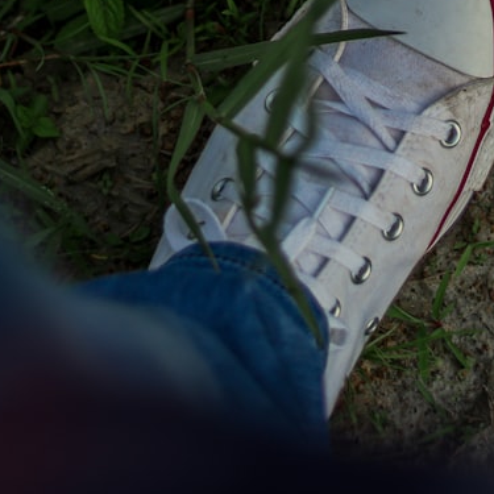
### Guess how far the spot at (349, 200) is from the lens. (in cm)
~52.8 cm.

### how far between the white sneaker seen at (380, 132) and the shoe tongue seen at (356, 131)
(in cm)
~1.2 cm.

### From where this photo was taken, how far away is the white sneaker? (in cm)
~53.9 cm.

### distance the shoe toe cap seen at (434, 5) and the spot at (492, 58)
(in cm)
~3.6 cm.

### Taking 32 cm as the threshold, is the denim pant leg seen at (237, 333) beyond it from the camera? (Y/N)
Y.

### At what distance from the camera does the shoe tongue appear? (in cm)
~54.5 cm.

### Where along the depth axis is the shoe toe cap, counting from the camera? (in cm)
~53.5 cm.

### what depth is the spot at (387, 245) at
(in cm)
~52.1 cm.

